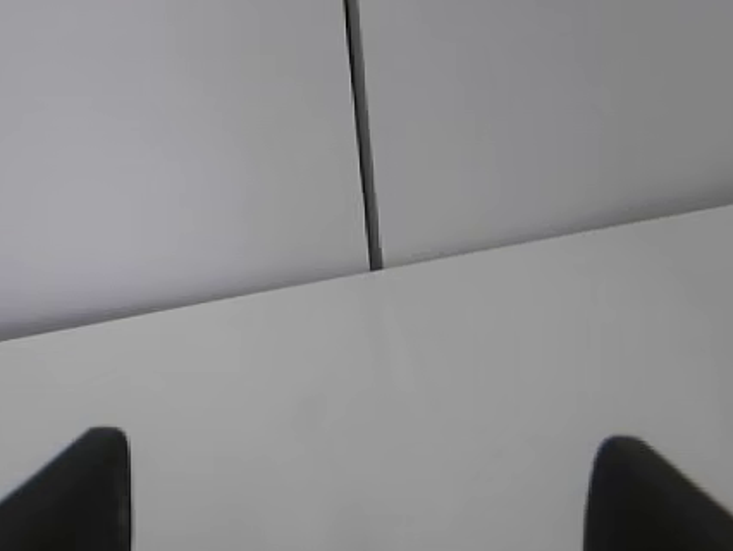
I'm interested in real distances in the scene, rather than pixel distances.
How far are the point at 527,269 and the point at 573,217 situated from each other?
6.2 cm

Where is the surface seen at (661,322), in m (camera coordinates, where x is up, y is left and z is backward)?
(-0.025, -0.159, -0.464)

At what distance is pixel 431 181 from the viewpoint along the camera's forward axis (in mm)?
528

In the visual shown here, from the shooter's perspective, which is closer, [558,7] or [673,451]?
[673,451]

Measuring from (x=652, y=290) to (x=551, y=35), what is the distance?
0.522 ft

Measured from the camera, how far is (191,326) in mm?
511

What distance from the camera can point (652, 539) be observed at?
0.099m

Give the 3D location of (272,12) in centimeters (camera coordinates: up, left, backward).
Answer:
(14.2, 5.1, -45.4)

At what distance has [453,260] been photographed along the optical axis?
1.796 ft

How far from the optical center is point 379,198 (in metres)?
0.527

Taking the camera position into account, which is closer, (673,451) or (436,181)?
(673,451)

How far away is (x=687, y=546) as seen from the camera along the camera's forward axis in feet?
0.299

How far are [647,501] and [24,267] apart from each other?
1.559 ft

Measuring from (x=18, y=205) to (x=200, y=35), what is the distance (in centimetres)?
14.7

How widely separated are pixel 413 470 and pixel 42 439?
190mm

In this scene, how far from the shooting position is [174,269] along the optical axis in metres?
0.528

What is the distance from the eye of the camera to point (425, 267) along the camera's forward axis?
0.542 m

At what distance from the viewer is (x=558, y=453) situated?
38.5 centimetres

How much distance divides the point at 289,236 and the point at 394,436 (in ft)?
0.560

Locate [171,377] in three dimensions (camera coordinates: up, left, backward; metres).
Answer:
(-0.056, 0.107, -0.466)
